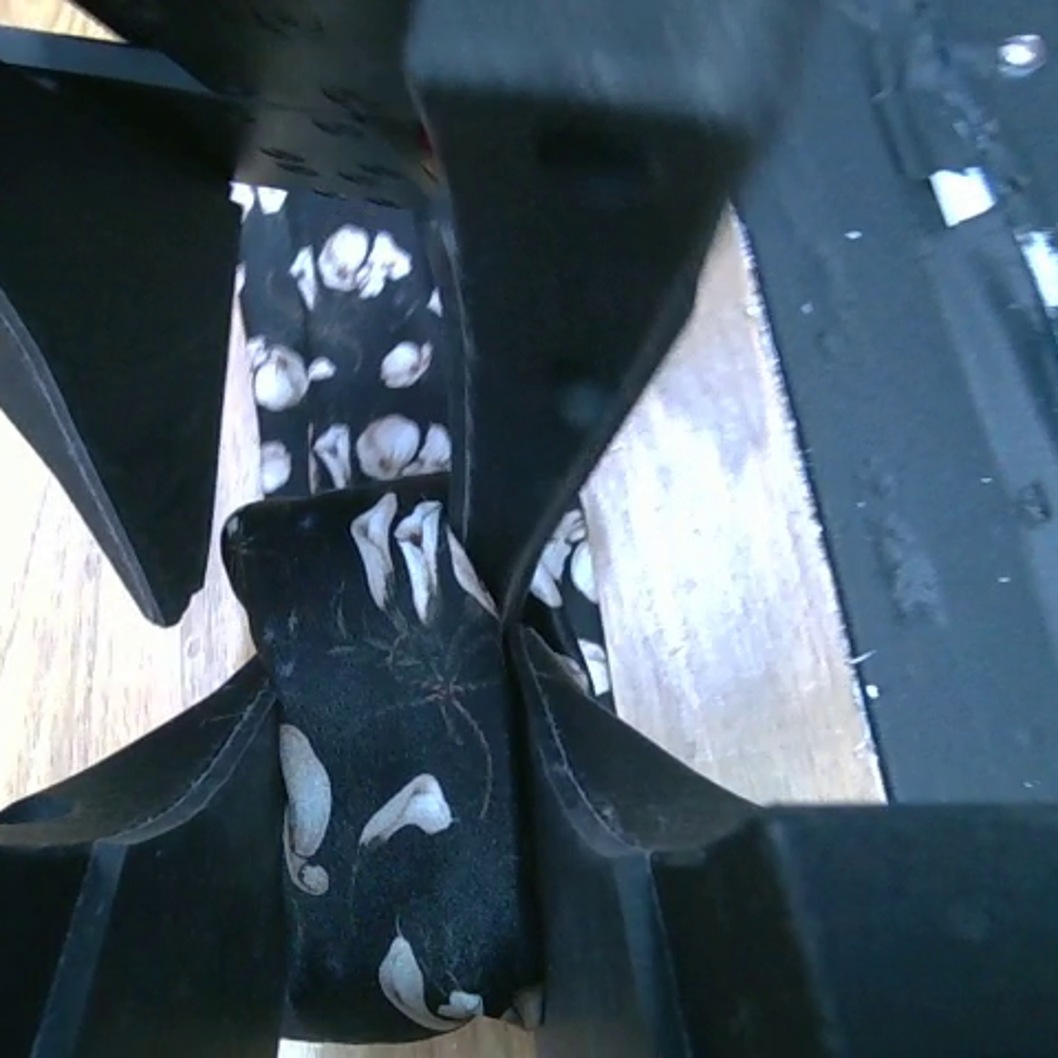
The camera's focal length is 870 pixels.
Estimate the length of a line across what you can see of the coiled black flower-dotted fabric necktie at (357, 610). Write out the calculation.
Real span ≈ 3.1 cm
Edge pixels: (253, 625), (485, 593)
Span in the image = √((485 − 253)² + (625 − 593)²) = 234 px
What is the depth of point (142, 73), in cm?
10.3
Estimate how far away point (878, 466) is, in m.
0.19
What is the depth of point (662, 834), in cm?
6.5
